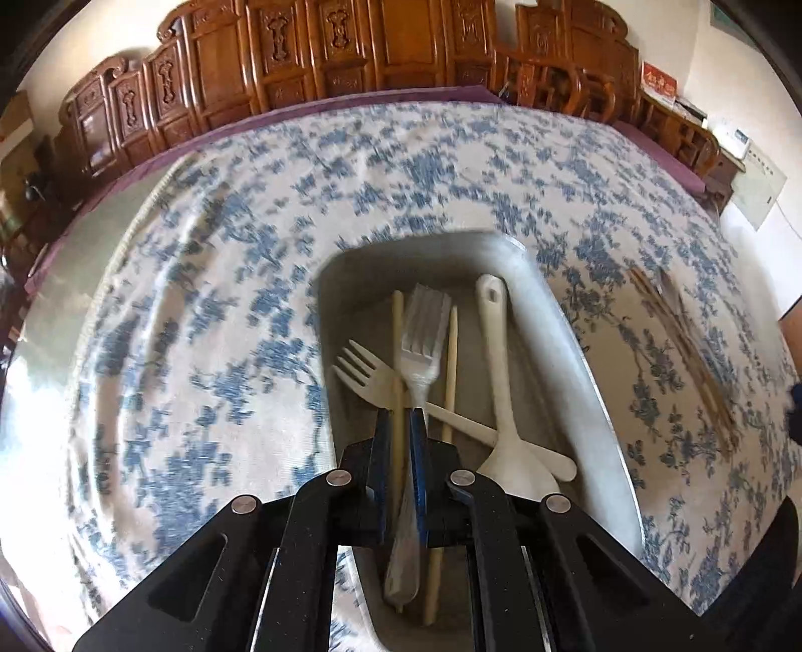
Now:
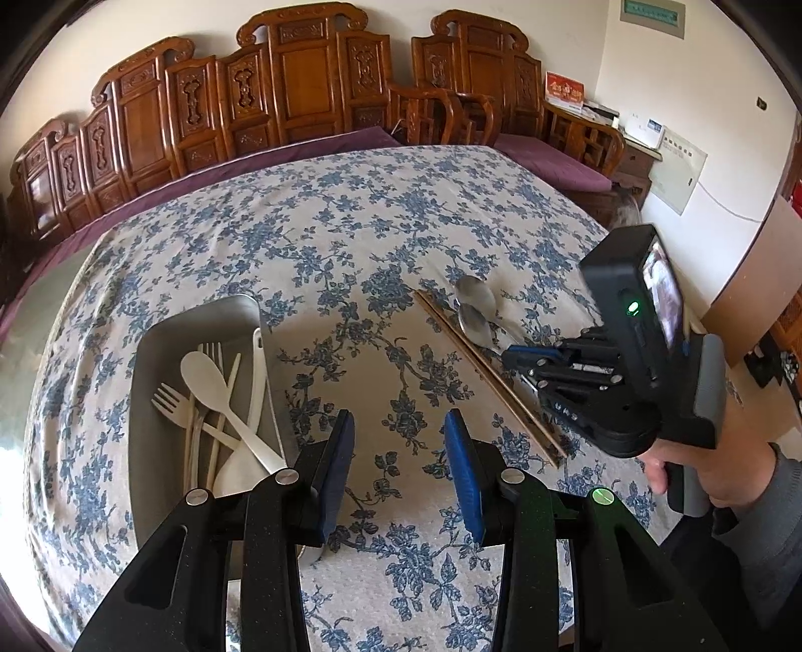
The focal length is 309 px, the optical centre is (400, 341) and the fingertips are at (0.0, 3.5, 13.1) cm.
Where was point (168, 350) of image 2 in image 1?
[352, 293]
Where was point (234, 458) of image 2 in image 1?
[510, 459]
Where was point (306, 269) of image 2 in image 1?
[507, 217]
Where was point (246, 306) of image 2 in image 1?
[484, 248]
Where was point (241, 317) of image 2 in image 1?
[469, 261]
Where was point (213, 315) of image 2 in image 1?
[435, 253]
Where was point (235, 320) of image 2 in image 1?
[458, 264]
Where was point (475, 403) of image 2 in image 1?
[687, 394]
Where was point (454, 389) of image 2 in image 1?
[672, 379]
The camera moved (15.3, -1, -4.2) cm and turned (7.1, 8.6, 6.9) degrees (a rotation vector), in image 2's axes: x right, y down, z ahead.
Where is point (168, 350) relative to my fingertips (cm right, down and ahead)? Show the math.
Match in image 1: (352, 293)
Lens distortion: too large to triangulate
Depth ~ 22.1 cm
Right of the camera ~ -21.0 cm
Down from the camera ~ 0.9 cm
Offset = (right, down, depth) - fingertips = (-21.0, 0.9, 22.1) - (0.0, 3.5, 13.1) = (-21.0, -2.6, 9.0) cm
If I closed now, would that point be between the fingertips? no
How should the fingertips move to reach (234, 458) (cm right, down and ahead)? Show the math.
Match in image 1: (510, 459)
Lens distortion: too large to triangulate
Depth ~ 17.7 cm
Right of the camera ~ -11.3 cm
Down from the camera ~ 8.0 cm
Offset = (right, down, depth) - fingertips = (-11.3, 8.0, 17.7) - (0.0, 3.5, 13.1) = (-11.3, 4.5, 4.6) cm
If I closed now, would that point be between the fingertips? no
